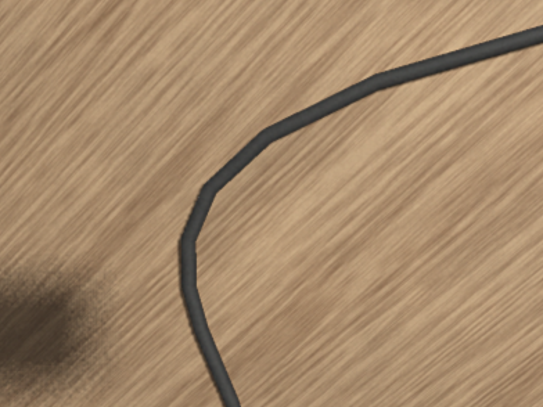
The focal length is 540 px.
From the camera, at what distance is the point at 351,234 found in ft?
0.52

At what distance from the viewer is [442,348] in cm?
15.8

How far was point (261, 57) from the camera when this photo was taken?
15.7 centimetres

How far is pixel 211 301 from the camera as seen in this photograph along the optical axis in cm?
17.1

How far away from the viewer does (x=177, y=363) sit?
17.7 cm

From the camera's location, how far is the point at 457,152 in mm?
149

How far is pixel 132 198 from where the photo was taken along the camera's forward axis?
0.563 feet

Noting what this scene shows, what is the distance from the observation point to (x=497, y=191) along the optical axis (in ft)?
0.48

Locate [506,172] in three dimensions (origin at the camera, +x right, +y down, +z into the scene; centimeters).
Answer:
(6.7, -0.9, 14.7)

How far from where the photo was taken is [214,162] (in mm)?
165
